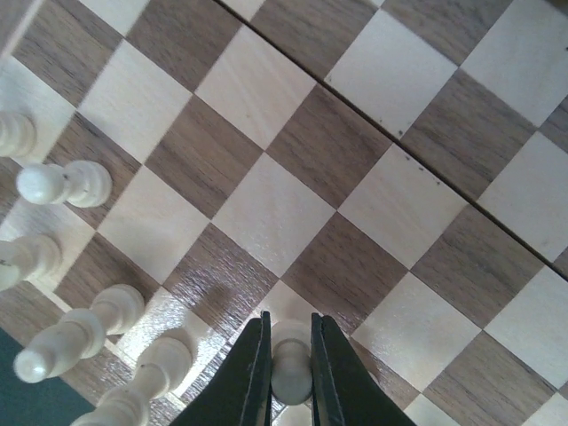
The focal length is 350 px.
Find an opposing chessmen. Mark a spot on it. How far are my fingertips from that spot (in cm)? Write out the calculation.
Where the fingertips would meet: at (290, 334), depth: about 9.6 cm
Opposing chessmen: at (75, 339), depth: about 9.2 cm
Forward = object depth - fingertip depth = 9.2 - 9.6 = -0.4 cm
Right of the fingertips: about -5.8 cm
Down from the fingertips: about 0.0 cm
Straight-line distance = sqrt(forward^2 + right^2 + down^2) = sqrt((-0.4)^2 + (-5.8)^2 + 0.0^2) = 5.8 cm
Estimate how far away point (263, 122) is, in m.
0.113
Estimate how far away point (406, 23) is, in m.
0.106
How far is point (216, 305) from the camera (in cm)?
12.1
